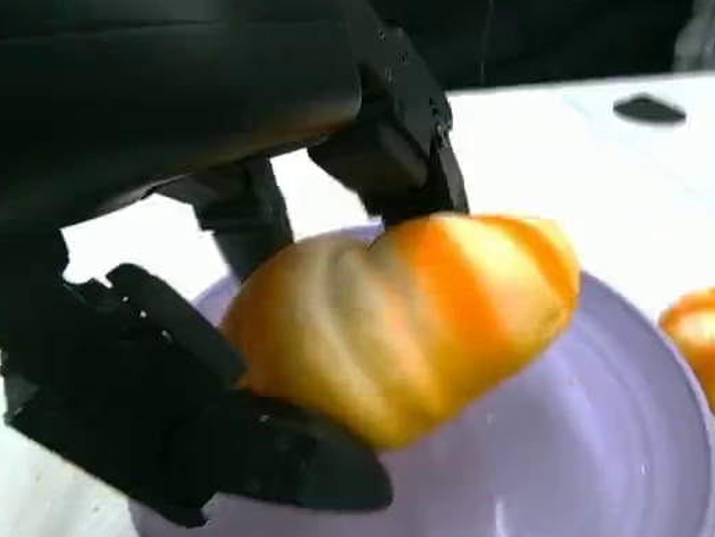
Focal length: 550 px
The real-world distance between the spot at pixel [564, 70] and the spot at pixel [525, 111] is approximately twelve inches.
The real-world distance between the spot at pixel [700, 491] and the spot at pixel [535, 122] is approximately fourteen inches.
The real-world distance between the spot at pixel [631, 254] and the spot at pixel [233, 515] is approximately ten inches.
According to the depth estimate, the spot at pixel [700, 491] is six inches from the camera.
